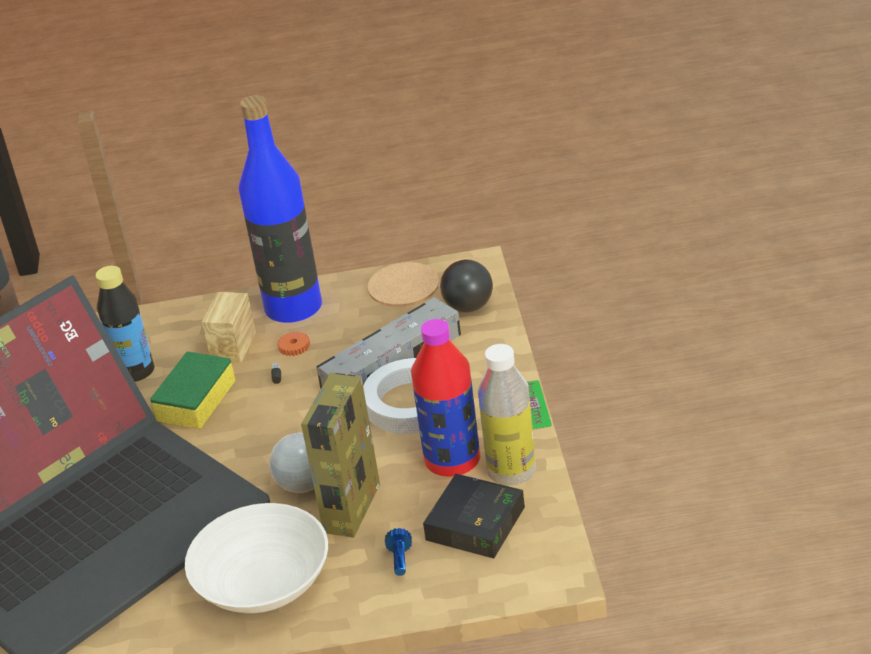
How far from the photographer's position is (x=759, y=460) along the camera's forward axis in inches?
111.06

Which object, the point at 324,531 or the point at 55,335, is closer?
the point at 324,531

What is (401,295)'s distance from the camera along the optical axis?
207.6cm

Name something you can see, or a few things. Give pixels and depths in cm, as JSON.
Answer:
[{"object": "bottle", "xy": [276, 223], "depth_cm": 197.1}]

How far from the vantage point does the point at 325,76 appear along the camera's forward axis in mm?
4130

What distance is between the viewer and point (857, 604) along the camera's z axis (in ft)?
8.314

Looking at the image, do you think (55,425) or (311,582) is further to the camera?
(55,425)

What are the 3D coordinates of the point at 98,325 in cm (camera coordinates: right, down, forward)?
(-39.5, -0.2, 188.5)

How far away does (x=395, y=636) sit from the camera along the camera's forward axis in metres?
1.621

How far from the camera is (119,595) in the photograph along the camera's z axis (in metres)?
1.688

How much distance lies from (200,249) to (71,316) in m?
1.691

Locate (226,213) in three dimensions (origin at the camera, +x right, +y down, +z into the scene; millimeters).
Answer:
(-474, -258, 3656)

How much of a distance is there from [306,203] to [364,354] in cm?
176.4

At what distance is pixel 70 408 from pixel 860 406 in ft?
5.199

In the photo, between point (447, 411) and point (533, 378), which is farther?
point (533, 378)

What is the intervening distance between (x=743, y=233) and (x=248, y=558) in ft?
6.264

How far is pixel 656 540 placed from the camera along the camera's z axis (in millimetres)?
2693

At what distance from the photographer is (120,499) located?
180.6 centimetres
